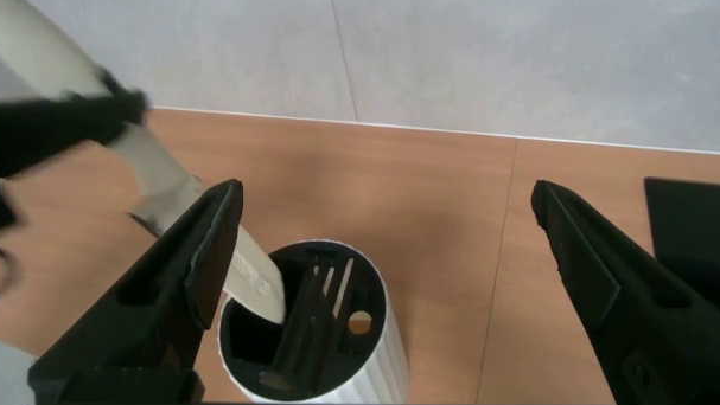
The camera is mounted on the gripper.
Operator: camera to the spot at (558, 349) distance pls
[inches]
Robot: 18.9 inches
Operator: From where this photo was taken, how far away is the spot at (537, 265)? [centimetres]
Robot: 56.1 centimetres
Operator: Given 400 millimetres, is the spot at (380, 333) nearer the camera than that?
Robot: yes
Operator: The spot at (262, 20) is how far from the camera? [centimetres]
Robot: 71.7 centimetres
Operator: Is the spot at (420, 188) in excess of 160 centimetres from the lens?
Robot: no
